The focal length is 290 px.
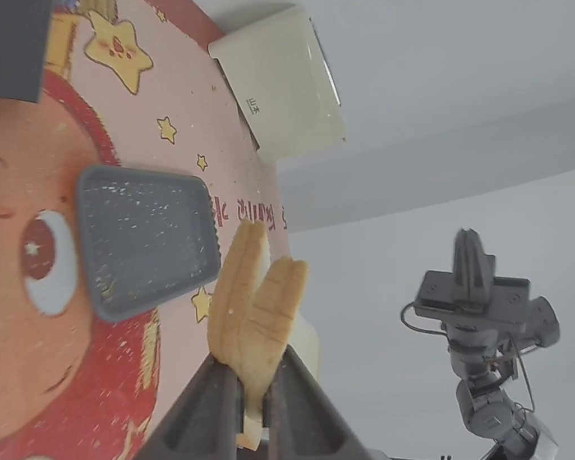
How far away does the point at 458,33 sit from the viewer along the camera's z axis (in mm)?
413

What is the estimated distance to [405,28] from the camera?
1.327 feet

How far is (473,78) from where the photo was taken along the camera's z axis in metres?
0.55

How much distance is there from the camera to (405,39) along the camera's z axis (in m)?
0.43

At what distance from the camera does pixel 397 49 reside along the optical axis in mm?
459
